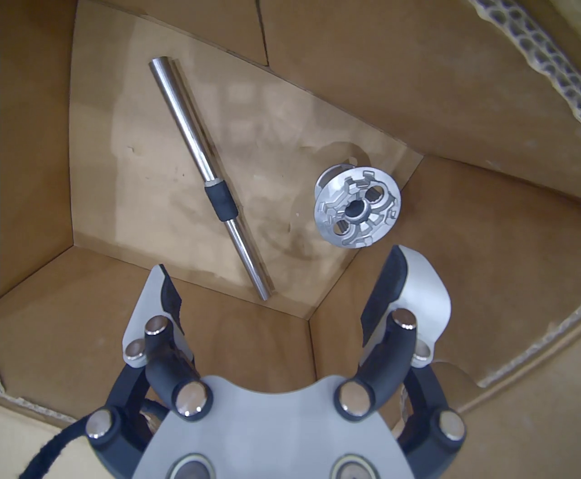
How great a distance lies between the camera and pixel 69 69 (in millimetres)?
146

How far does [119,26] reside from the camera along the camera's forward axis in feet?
0.448

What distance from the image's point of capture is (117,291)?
20.8 cm

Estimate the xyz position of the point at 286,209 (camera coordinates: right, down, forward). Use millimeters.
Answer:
(3, -29, 203)

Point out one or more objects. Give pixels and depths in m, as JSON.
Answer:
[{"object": "shiny metal rod", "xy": [206, 181], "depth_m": 0.180}]

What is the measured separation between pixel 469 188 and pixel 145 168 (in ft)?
0.806

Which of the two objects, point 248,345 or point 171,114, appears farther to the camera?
point 248,345

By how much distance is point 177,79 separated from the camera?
0.507ft

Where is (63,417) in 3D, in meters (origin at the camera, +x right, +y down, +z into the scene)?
(-0.136, 0.108, 0.124)

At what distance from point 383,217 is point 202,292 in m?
0.198

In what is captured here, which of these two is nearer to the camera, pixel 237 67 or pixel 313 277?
pixel 237 67

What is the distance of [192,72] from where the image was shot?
153mm

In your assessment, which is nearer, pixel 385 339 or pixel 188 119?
pixel 385 339

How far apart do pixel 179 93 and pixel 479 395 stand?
0.828 ft

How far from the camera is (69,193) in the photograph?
19.8 cm

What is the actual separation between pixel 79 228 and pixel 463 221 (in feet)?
1.083

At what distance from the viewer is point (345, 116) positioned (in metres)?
0.167

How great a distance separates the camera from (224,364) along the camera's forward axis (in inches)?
7.61
